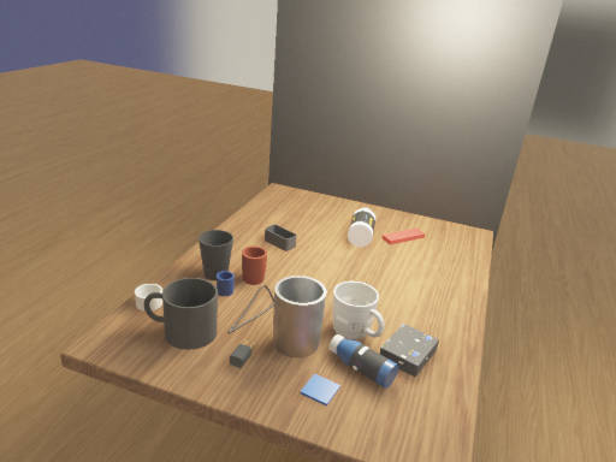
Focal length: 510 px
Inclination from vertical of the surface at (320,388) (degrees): 90
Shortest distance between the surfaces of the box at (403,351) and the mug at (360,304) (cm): 1.4
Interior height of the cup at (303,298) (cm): 10.8
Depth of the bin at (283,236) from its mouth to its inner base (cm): 2.9
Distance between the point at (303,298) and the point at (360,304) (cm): 12.4
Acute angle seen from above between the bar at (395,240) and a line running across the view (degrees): 29
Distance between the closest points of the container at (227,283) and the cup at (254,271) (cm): 3.2
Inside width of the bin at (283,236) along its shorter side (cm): 3.4
